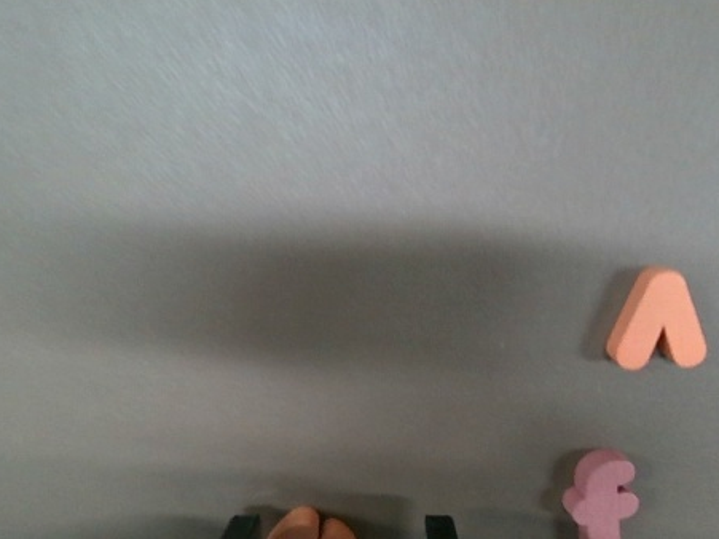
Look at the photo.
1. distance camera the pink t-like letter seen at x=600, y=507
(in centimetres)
15.1 centimetres
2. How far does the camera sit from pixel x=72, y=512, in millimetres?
155 millimetres
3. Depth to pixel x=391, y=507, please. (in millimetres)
157 millimetres
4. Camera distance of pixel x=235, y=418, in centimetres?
15.2 centimetres
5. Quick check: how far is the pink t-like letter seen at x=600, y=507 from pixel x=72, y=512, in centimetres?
13.5 centimetres
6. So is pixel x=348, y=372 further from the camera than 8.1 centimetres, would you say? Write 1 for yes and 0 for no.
1
